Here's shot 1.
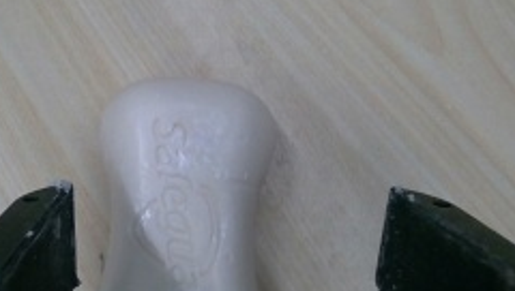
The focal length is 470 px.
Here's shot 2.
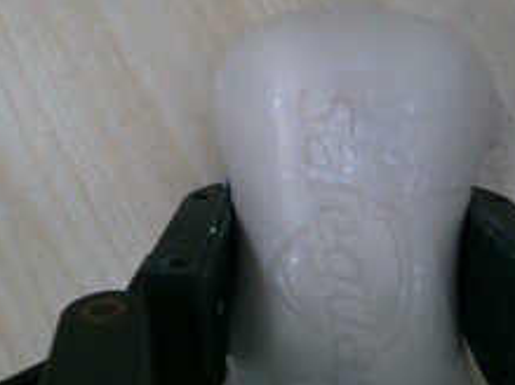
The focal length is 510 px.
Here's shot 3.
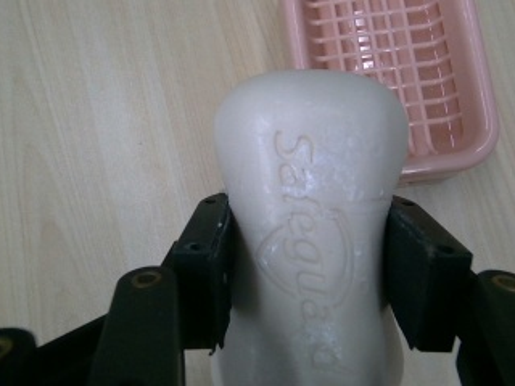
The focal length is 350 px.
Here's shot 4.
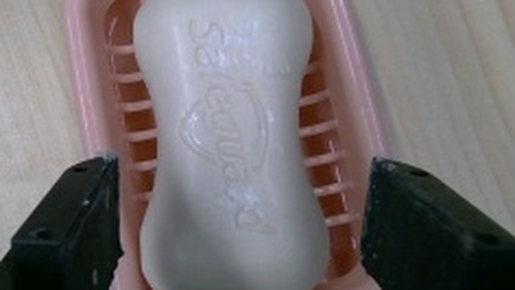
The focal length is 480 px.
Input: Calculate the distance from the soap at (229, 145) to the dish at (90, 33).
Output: ~0.057 m
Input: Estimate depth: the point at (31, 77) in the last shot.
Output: ~0.165 m
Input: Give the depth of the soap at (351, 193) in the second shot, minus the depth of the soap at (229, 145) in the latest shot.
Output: -0.049 m
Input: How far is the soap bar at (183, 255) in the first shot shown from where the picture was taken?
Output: ~0.114 m
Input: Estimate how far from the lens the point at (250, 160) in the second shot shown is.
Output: ~0.076 m
